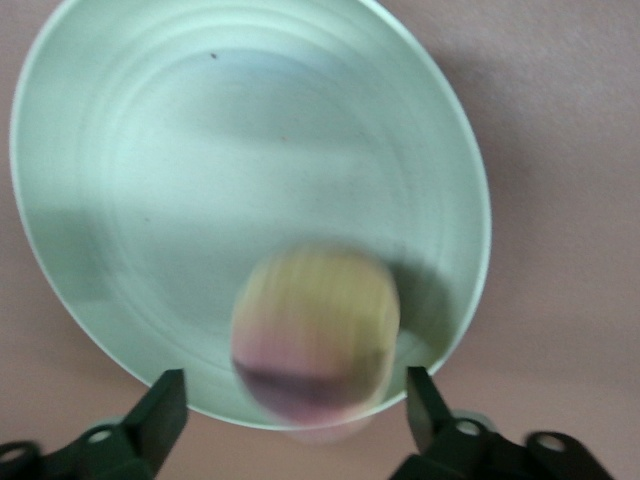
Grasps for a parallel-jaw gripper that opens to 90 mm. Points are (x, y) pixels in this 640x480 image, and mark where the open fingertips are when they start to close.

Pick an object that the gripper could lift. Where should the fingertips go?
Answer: [[229, 292], [391, 389]]

